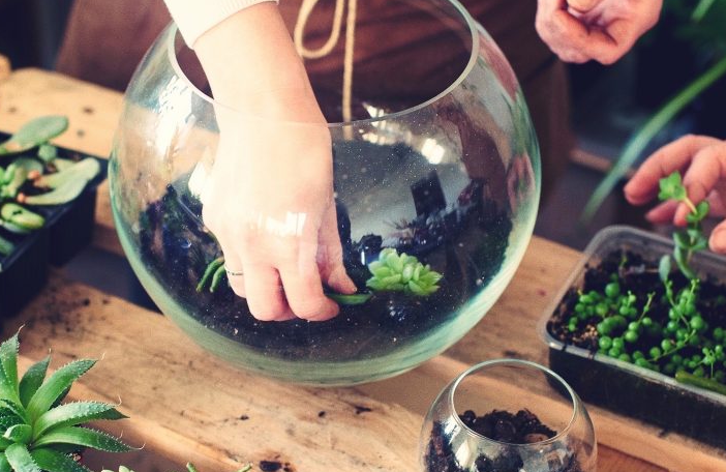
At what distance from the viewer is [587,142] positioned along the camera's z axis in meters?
2.47

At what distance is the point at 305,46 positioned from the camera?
103 cm

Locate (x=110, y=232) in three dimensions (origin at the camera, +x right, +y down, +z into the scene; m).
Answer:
(-0.28, 0.00, 1.12)

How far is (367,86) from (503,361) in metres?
0.36

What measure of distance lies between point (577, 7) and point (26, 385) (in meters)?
0.57

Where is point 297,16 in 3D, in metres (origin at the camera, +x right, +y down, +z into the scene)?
(-0.06, -0.21, 1.00)

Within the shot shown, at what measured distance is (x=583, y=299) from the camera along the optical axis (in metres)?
0.96

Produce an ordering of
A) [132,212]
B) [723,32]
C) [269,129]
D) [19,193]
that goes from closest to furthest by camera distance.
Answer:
[269,129], [132,212], [19,193], [723,32]

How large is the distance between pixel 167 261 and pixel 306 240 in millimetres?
154

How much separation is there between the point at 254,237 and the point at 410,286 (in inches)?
5.2

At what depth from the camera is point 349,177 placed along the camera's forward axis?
77 centimetres

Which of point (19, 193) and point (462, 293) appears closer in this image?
point (462, 293)

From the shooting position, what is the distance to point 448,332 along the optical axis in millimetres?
858

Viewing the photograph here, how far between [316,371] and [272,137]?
0.22m

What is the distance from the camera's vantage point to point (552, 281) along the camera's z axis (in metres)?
1.09

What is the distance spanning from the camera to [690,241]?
100 centimetres

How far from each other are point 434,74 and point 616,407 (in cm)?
37

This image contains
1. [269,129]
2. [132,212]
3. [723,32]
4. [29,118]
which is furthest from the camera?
[723,32]

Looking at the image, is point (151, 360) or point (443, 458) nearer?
point (443, 458)

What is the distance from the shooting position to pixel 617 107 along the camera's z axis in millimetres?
2570

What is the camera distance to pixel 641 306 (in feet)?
3.19

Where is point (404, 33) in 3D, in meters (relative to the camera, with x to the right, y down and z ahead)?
(0.04, -0.20, 1.05)

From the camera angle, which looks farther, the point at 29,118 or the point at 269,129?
the point at 29,118
